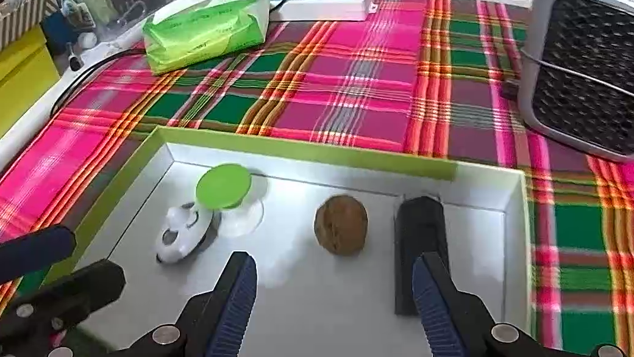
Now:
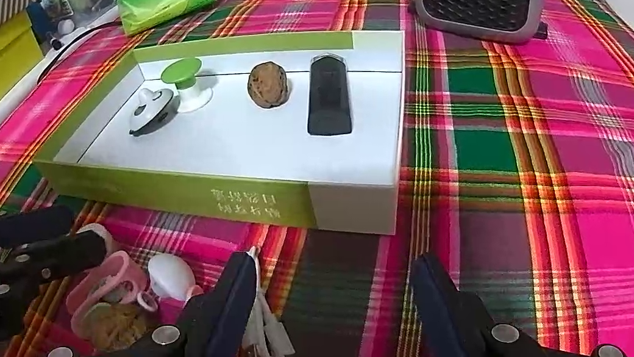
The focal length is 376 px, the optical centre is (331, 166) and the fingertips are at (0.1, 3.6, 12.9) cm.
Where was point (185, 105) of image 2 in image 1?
[228, 227]
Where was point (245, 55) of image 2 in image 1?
[309, 164]
